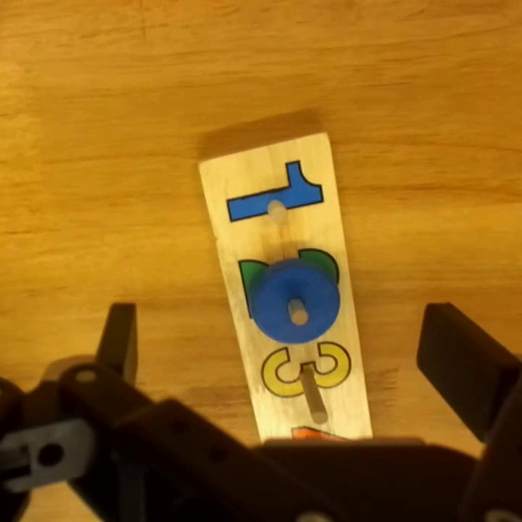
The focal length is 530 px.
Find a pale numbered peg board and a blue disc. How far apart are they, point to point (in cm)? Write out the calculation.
Pale numbered peg board: at (283, 171), depth ≈ 22.5 cm
Blue disc: at (293, 280), depth ≈ 22.9 cm
Difference in the image plane ≈ 4.6 cm
Depth difference = 22.9 − 22.5 = 0.4 cm
Distance = √(difference in the image plane² + depth difference²) = √(4.6² + 0.4²) = 4.6 cm
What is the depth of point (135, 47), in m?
0.217
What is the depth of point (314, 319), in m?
0.234
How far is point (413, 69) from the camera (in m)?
0.217
